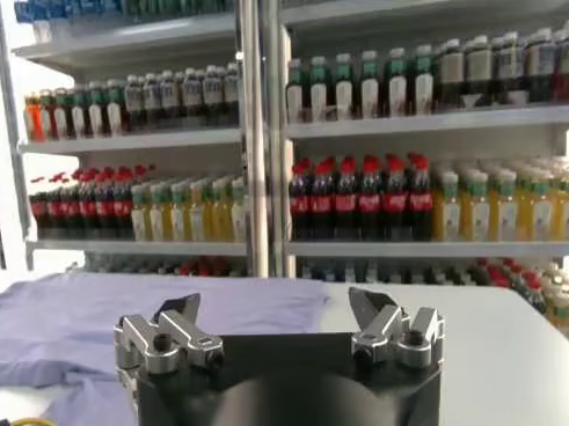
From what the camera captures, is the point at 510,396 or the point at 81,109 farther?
the point at 81,109

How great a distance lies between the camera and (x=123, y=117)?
0.850 meters

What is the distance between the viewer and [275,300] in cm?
46.3

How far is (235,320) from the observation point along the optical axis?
424 mm

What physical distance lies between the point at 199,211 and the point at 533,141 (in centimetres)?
73.1

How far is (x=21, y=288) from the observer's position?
509 mm

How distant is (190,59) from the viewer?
36.02 inches

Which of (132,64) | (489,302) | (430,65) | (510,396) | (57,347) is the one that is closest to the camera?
(510,396)

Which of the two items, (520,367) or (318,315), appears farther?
(318,315)

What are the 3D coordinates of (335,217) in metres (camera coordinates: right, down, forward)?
(0.100, 0.008, 0.769)

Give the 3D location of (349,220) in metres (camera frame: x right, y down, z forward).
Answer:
(0.126, 0.015, 0.758)

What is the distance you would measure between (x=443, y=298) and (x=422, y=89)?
409 mm

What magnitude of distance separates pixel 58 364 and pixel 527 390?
419mm

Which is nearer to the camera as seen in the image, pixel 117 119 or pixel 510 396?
pixel 510 396

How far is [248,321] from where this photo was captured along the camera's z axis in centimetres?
42.3

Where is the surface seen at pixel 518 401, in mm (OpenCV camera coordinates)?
(184, 149, 308)

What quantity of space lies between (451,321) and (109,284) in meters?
0.431

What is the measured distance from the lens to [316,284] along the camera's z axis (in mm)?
499

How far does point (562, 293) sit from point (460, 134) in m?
0.369

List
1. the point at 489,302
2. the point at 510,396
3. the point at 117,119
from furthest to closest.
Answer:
the point at 117,119, the point at 489,302, the point at 510,396

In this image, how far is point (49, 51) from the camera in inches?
33.51

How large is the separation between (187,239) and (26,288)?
35.8 centimetres

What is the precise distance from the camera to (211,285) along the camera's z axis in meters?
0.504
